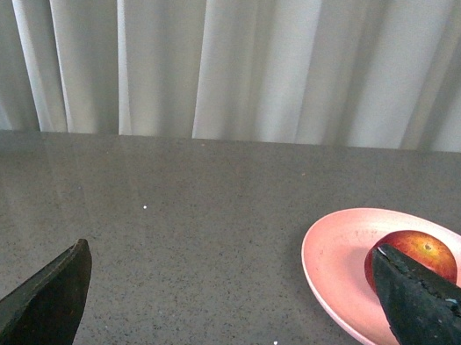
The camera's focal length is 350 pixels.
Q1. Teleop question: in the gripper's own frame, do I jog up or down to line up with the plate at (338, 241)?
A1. down

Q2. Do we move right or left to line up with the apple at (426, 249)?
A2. right

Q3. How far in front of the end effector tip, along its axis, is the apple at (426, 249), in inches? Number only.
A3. 7.3

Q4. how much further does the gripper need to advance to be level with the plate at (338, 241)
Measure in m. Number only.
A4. 0.275

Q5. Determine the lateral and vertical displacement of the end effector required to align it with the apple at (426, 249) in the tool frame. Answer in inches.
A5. right by 8.6 / down by 6.3

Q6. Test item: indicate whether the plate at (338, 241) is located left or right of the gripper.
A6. right

